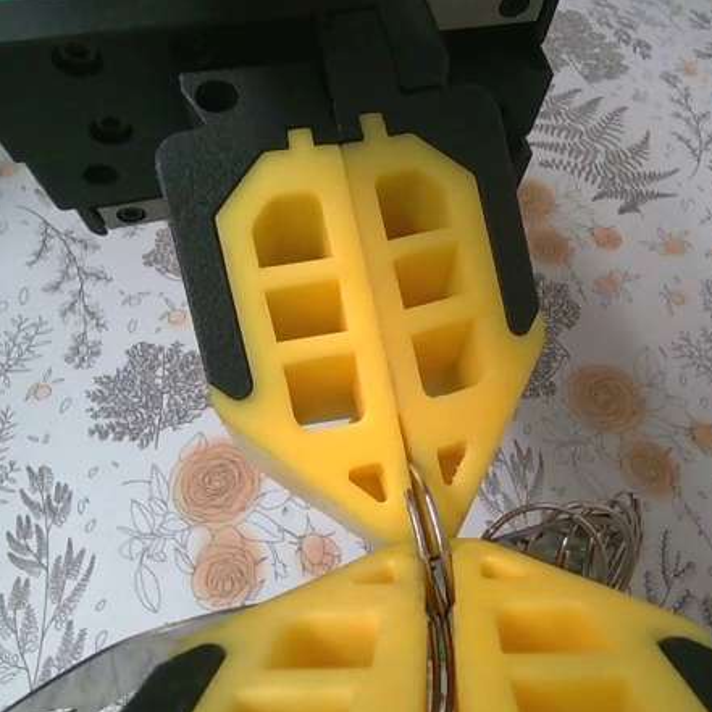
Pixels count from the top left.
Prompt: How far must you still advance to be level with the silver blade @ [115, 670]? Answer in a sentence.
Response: Along the tool axis, the silver blade @ [115, 670] sits beyond the tool tip by 8.8 centimeters.

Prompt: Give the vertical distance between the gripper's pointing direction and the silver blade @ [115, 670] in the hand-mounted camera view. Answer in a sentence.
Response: For the arm to point straight at the silver blade @ [115, 670], its up/down shift in the gripper's own frame is 14.0 centimeters down.

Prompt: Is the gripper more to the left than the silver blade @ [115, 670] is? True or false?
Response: False

